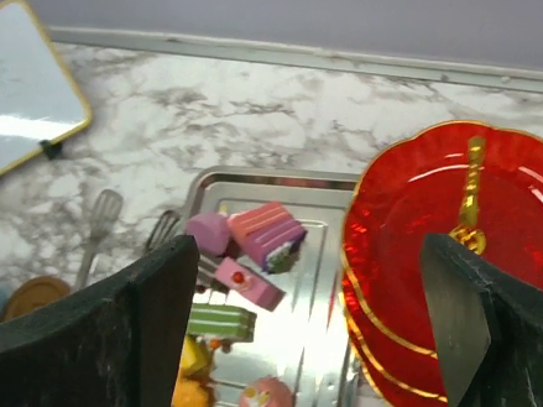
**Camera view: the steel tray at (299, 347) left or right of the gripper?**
left

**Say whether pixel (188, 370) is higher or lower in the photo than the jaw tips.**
lower

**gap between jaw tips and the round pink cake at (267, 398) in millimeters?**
400

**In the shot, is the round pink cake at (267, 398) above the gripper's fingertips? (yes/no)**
no

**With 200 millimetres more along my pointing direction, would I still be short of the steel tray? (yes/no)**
no

